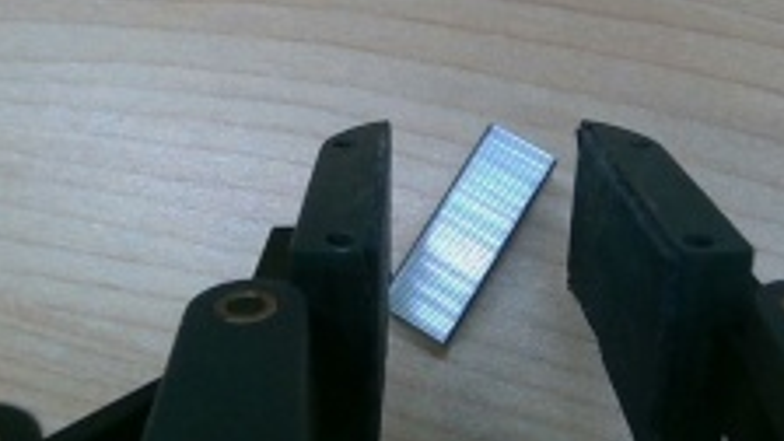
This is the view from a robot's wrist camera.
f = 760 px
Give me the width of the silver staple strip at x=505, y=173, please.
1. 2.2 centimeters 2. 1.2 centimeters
2. 1.2 centimeters
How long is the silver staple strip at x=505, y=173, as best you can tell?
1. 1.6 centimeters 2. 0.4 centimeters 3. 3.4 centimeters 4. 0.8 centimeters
3. 3.4 centimeters
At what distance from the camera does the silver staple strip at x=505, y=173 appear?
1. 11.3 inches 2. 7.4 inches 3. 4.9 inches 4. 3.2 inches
3. 4.9 inches
